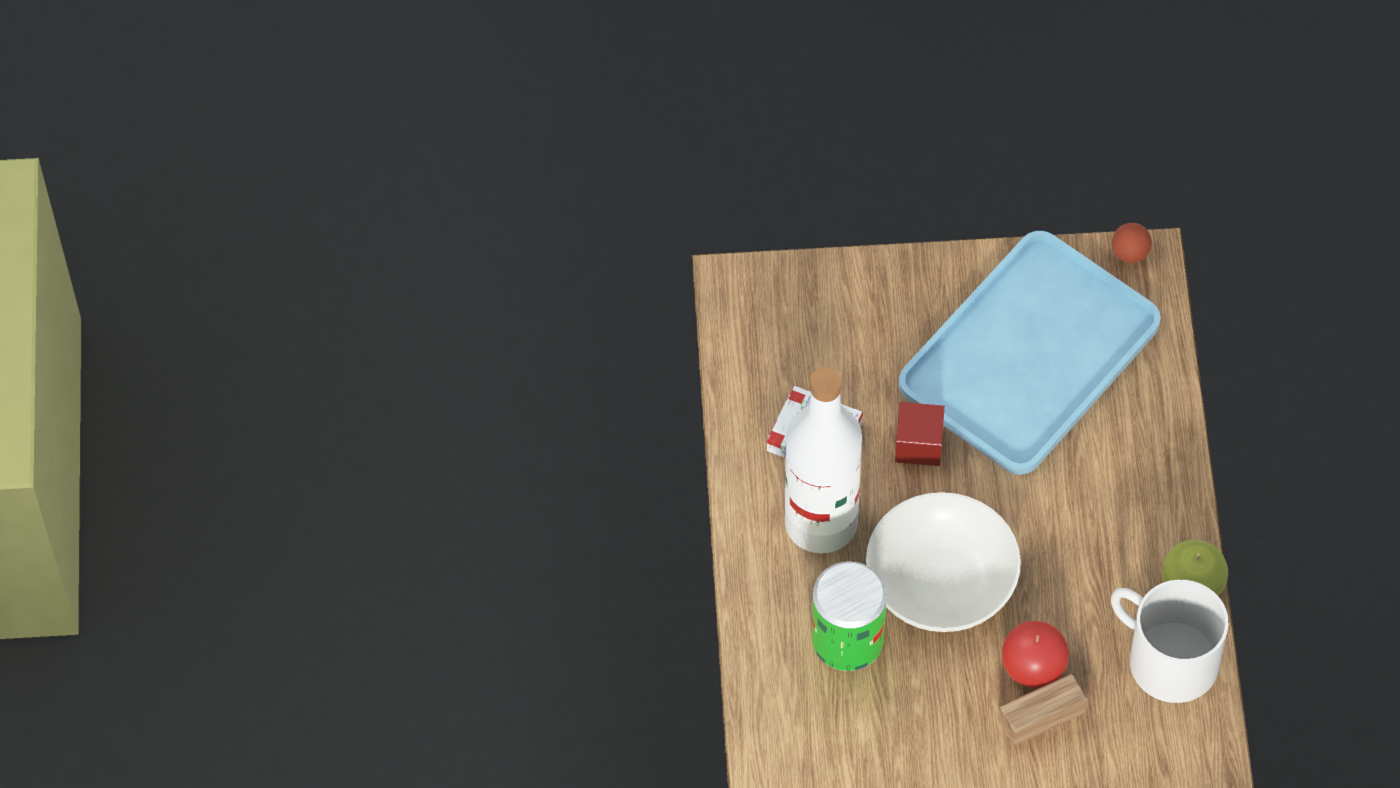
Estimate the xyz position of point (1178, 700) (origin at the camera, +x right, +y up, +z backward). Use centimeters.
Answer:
(48.6, -31.1, -449.0)

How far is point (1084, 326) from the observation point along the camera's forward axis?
470.4 centimetres

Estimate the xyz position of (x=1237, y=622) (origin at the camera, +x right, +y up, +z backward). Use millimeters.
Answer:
(678, -288, -5574)

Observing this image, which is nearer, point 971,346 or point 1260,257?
point 971,346

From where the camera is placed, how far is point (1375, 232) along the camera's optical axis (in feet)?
19.18

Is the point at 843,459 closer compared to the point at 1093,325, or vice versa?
the point at 843,459

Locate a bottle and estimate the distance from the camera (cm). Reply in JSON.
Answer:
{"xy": [823, 469], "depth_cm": 441.7}

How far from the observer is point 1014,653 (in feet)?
14.64

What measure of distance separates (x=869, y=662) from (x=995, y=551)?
18.1cm

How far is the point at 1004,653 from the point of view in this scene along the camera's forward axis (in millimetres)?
4477

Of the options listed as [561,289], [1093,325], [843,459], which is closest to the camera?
[843,459]

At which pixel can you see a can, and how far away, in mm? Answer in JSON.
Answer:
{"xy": [848, 616], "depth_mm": 4423}

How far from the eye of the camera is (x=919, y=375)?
15.345 feet

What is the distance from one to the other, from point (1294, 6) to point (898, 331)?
4.973ft

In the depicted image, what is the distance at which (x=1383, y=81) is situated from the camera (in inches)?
234.69

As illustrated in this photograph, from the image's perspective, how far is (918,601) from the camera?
4.55 metres

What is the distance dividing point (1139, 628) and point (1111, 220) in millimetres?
1509

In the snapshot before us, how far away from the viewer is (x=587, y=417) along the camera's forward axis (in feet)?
18.78

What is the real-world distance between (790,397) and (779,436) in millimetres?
48
